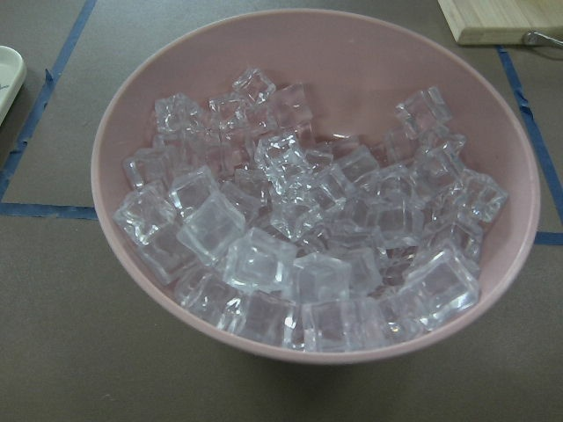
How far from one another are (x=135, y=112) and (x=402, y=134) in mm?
152

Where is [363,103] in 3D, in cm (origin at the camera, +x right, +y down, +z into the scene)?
(5.4, -7.2, 26.9)

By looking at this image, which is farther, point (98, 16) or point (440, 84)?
point (98, 16)

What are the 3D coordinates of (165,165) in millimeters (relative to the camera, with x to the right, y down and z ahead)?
(-60, -25, 210)

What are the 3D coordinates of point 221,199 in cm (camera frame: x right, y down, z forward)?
(-3.0, -0.7, 20.0)

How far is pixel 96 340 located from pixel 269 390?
0.340ft

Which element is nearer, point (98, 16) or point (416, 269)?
point (416, 269)

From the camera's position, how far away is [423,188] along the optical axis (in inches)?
8.82

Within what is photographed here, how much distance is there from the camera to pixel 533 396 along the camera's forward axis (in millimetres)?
228

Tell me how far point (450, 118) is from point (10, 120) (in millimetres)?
323

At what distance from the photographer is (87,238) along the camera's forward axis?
26.9 cm

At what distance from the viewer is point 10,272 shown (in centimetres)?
25.5

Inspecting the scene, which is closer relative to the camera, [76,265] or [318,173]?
[318,173]

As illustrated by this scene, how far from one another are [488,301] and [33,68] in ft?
1.275

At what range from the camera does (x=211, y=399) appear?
22.2cm

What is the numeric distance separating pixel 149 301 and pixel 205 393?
0.212 ft

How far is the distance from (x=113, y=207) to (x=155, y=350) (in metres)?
0.098

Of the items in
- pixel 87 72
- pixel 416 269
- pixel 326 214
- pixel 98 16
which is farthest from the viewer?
pixel 98 16

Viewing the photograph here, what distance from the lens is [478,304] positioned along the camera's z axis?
0.156 metres

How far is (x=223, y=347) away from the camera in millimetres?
236

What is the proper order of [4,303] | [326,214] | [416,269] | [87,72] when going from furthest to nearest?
[87,72], [4,303], [326,214], [416,269]

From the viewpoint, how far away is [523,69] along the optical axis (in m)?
0.374

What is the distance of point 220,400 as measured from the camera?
22.1cm
